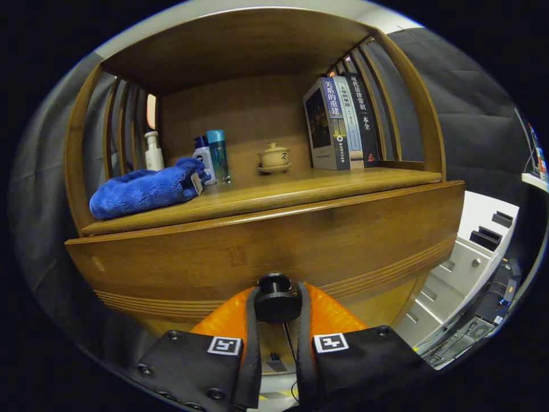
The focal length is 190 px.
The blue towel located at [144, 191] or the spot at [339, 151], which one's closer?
Should be the blue towel located at [144, 191].
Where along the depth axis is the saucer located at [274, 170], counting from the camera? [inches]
Maybe 17.9 in.
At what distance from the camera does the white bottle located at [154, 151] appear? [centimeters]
38.3 cm.
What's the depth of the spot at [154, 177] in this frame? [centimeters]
Estimated at 20.9 cm.
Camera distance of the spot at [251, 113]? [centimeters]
The camera is 49.5 cm from the spot at [251, 113].
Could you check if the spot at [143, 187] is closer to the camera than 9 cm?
no
